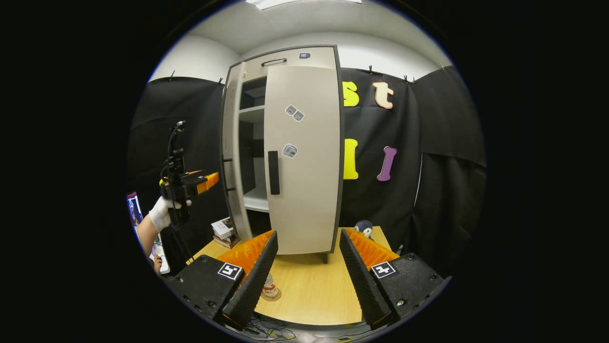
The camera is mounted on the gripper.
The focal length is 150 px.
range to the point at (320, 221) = 541 mm
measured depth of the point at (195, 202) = 869 mm
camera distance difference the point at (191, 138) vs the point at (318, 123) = 347 mm
